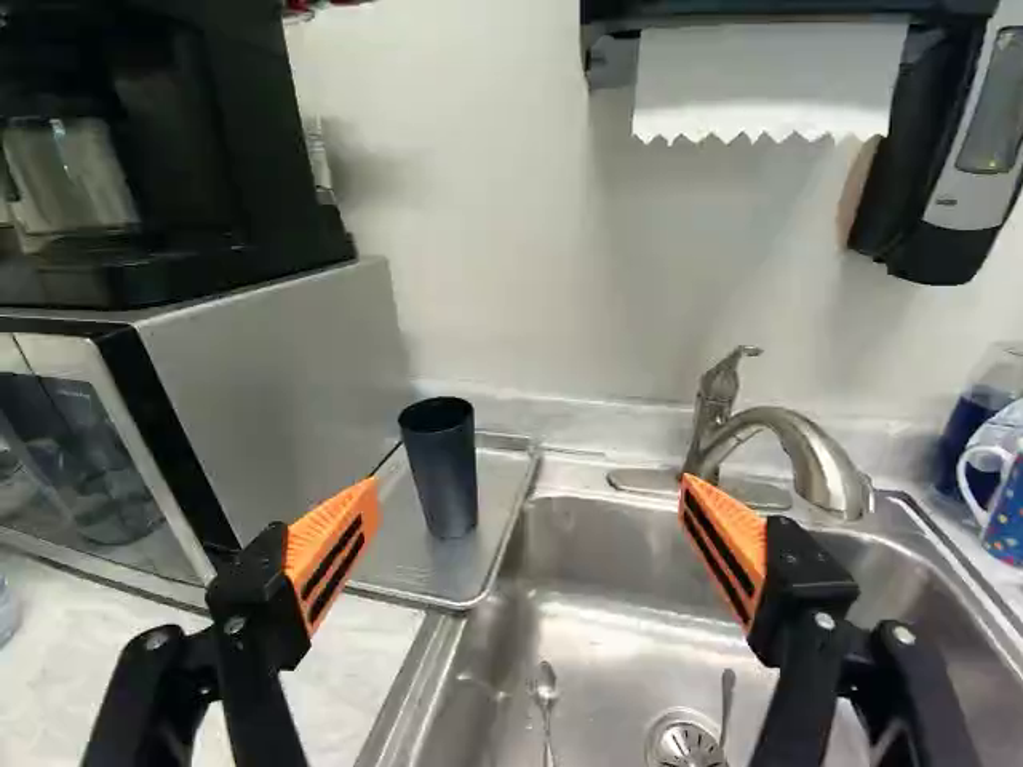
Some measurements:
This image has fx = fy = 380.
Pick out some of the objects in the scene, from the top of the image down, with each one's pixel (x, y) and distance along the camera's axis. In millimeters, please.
black cup: [438, 433], 410 mm
silver microwave: [141, 449], 275 mm
metal faucet: [825, 475], 314 mm
metal tray: [403, 563], 453 mm
stainless steel sink: [606, 588], 601 mm
metal spoon: [728, 678], 524 mm
metal spoon: [542, 687], 518 mm

